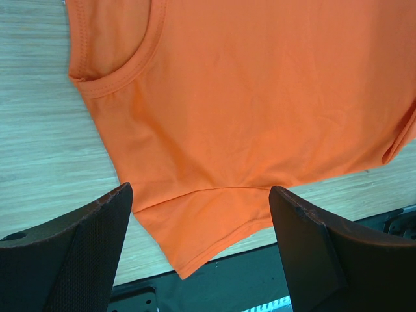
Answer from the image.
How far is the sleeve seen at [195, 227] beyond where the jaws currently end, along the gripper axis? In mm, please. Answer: ~53 millimeters
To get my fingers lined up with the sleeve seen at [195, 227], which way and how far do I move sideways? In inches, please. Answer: left by 0.5 inches
